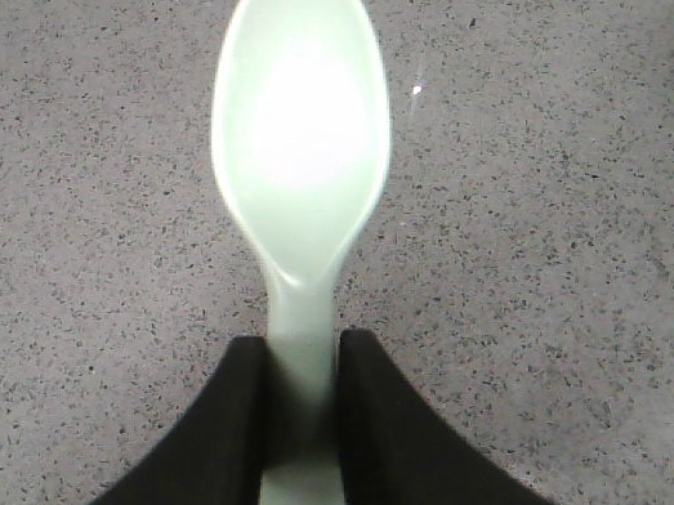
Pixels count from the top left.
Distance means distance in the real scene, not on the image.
* **the spot at pixel (451, 468) ↔ the spot at pixel (468, 143) distance:** 0.277 meters.
* **lens-to-spot at pixel (155, 356) distance:** 0.304 meters.
* **Euclidean the spot at pixel (155, 356)–the spot at pixel (605, 61):** 0.280 meters.
* **distance camera to the spot at pixel (468, 143):** 0.337 meters.
* **measured depth of the spot at pixel (384, 432):** 0.086 meters.
* **larger camera distance the spot at pixel (321, 278) or the spot at pixel (632, 263):** The spot at pixel (632, 263).
* **nearer the camera, the spot at pixel (605, 61) or the spot at pixel (451, 468):** The spot at pixel (451, 468).
* **distance from the spot at pixel (321, 278) to the spot at pixel (384, 432):** 0.037 meters.
